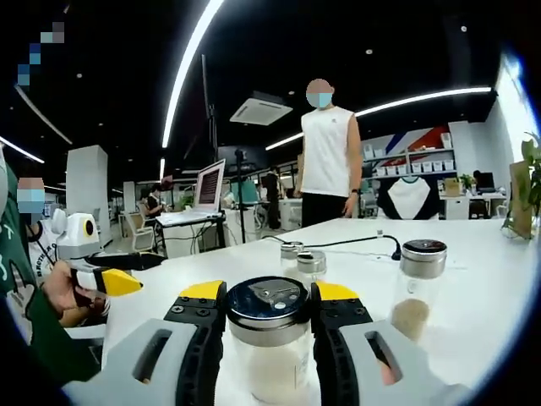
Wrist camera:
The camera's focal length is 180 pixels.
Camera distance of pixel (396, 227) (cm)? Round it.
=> 66 cm.
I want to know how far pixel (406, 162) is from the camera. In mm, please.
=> 3621 mm.
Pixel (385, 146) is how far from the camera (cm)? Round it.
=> 414 cm.
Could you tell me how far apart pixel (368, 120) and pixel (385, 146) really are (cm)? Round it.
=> 91 cm.
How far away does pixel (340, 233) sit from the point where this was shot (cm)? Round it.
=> 74 cm.
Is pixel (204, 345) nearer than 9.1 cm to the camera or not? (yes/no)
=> Yes.
